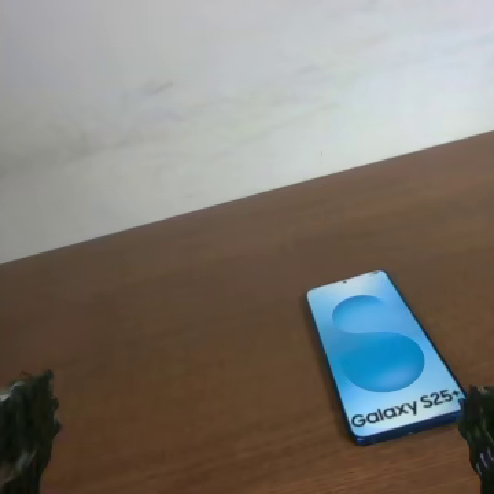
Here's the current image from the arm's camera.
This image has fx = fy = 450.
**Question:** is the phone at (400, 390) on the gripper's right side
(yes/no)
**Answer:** Yes.

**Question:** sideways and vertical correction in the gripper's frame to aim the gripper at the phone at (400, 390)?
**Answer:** Right 0.087 m / down 0.141 m.

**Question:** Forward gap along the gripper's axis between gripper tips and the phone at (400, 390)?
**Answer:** Roughly 0.153 m.

